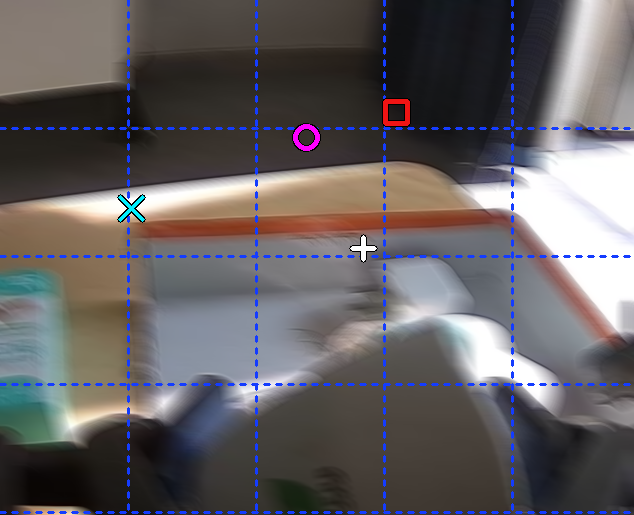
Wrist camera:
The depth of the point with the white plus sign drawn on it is 319 millimeters.
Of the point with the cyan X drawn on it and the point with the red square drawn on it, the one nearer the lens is the point with the cyan X drawn on it.
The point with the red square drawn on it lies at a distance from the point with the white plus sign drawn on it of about 1130 millimeters.
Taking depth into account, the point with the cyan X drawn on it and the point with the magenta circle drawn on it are 911 millimeters apart.
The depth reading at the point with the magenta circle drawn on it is 1258 millimeters.
